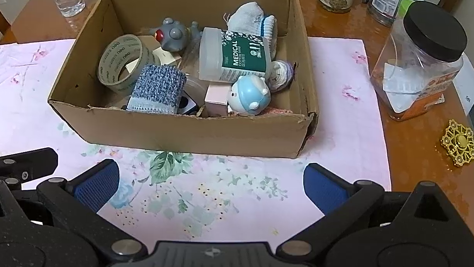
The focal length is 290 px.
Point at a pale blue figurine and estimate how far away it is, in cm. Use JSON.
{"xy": [249, 96], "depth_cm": 31.3}
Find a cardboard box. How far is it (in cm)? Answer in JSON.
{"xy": [191, 134], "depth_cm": 29.7}
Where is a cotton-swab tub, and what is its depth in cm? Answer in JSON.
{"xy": [231, 60], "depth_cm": 33.0}
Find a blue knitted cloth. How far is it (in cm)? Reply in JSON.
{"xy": [157, 88], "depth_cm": 30.8}
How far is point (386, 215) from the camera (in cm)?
7.7
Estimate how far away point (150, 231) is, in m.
0.303
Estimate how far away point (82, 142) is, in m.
0.377
